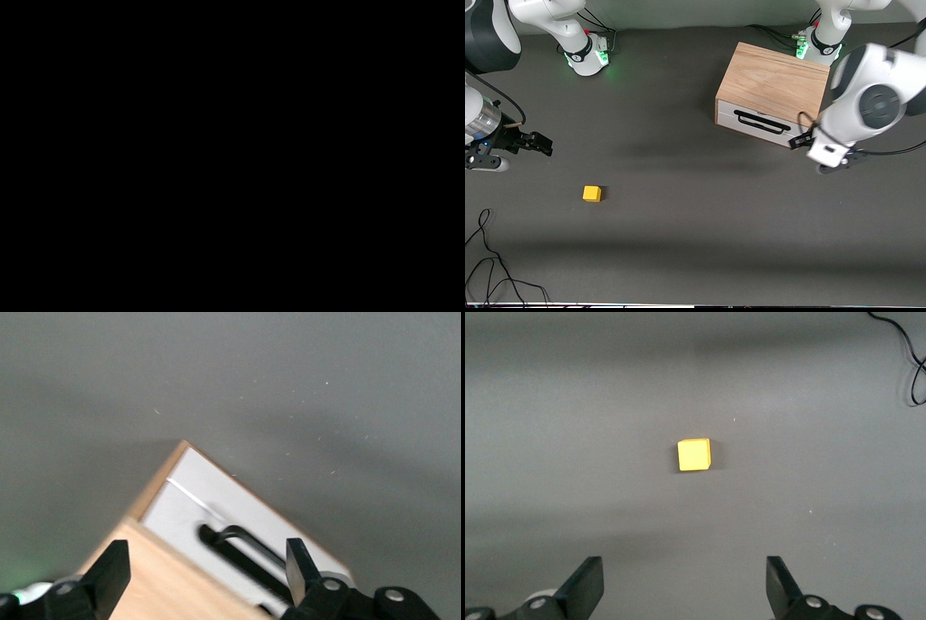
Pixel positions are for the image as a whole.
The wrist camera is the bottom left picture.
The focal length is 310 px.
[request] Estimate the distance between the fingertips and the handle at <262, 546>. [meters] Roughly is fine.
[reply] 0.18m.
